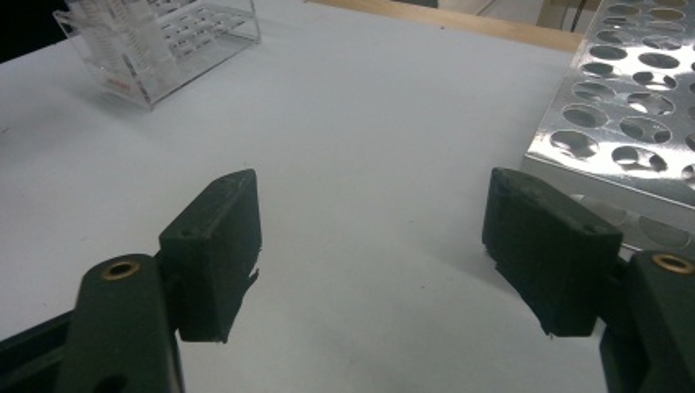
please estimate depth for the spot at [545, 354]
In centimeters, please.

16.3 cm

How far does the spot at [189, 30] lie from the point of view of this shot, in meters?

0.344 m

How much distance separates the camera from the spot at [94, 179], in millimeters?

264 mm

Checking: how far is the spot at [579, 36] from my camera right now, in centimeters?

40.7 cm

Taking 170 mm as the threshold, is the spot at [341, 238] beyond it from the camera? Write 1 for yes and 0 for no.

1

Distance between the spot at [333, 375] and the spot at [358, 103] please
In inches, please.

8.7 in

